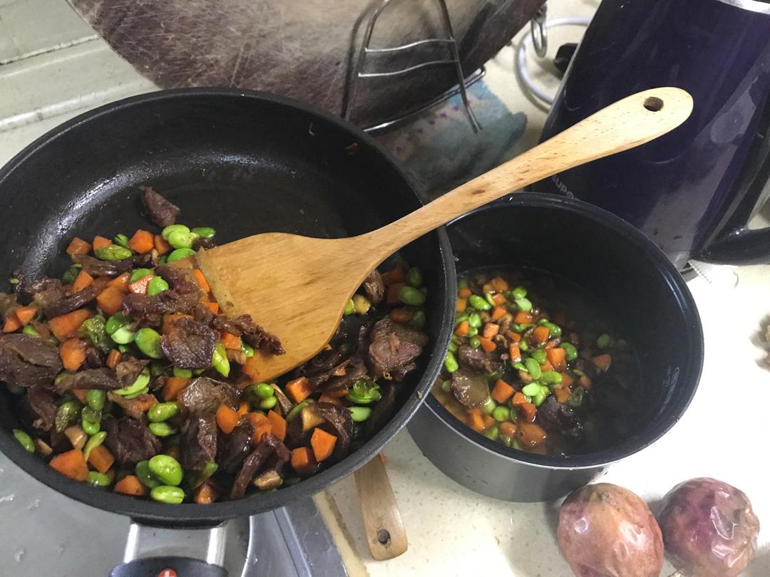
depth to the wooden spatula	19.1 in
camera range to the wooden handle of utensil near [547, 161]	18.6 in
the black pot interior near [610, 286] distance to camera	22.6 in
